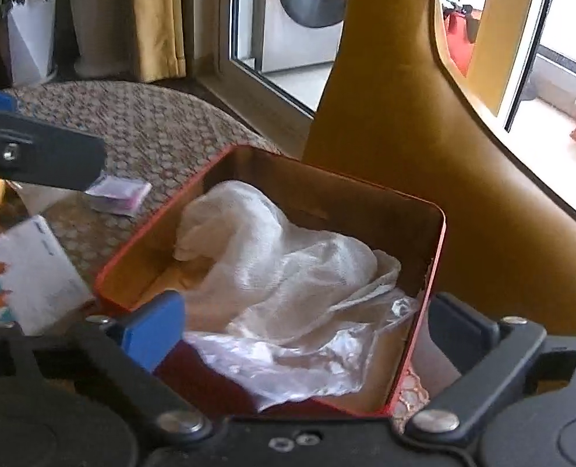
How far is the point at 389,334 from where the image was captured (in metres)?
0.233

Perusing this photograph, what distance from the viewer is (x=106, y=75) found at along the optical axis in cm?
159.1

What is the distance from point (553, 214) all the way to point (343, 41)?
16.76 inches

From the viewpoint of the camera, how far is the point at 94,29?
1.471 m

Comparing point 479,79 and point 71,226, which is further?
point 479,79

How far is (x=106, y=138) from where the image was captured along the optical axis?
448 mm

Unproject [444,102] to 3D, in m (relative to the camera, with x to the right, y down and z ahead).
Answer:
(0.218, -0.181, 0.556)

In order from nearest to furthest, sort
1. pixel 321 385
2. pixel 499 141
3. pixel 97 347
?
pixel 97 347, pixel 321 385, pixel 499 141

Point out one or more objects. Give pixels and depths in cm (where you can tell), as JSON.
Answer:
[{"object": "white paper sheet", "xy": [34, 266], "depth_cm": 27.9}, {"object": "crumpled white gauze cloth", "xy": [272, 260], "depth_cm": 26.5}, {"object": "small pink-and-white packet", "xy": [118, 196], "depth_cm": 36.4}, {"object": "red tin box", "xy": [427, 266]}]

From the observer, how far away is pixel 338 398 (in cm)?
19.5

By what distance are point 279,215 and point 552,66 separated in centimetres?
213.1

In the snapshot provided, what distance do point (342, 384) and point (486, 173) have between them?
0.412m

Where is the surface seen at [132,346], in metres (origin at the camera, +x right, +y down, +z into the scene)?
(-0.040, 0.029, 0.103)

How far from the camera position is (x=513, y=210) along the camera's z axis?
478 millimetres

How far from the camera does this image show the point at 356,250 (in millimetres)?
285

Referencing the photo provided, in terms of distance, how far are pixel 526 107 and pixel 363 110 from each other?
1590mm

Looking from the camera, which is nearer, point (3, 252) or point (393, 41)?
point (3, 252)

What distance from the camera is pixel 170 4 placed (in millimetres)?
1373
